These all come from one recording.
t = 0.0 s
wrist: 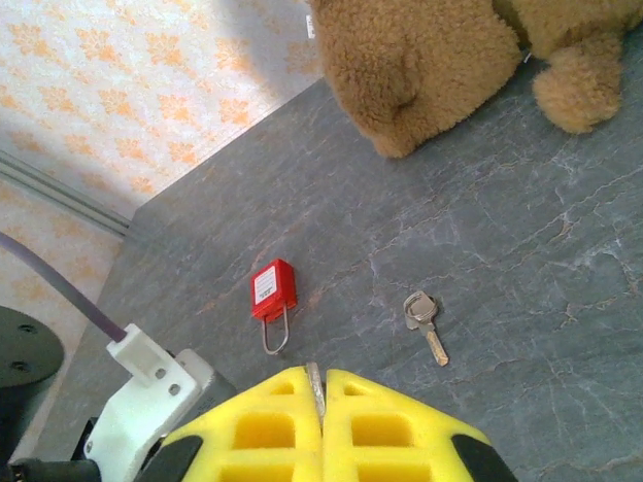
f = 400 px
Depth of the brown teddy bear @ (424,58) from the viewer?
approx. 27.1 cm
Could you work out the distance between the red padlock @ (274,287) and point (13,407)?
approx. 22.1 cm
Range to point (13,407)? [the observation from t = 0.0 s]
approx. 14.6 cm
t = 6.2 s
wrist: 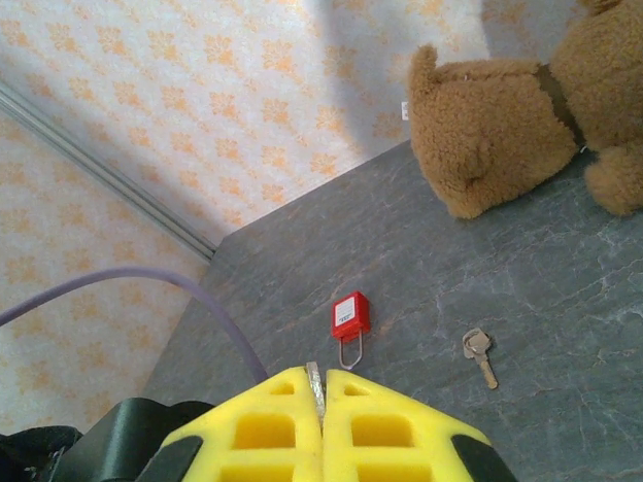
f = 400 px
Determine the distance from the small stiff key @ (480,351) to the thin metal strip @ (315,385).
approx. 27.5 cm
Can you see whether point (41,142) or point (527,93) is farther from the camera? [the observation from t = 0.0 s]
point (41,142)
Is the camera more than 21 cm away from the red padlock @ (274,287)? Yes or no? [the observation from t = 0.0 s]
yes
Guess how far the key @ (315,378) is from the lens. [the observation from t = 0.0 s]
approx. 8.5 cm
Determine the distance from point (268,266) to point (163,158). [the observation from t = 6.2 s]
approx. 33.6 cm
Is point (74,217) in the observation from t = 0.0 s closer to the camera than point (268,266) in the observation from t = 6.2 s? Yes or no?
no
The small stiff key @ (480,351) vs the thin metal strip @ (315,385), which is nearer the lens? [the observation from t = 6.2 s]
the thin metal strip
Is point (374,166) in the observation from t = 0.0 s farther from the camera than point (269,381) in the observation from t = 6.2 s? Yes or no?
yes
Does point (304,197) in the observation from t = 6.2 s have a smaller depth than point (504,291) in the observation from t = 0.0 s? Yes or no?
no
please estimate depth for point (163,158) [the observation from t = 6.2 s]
approx. 82.0 cm
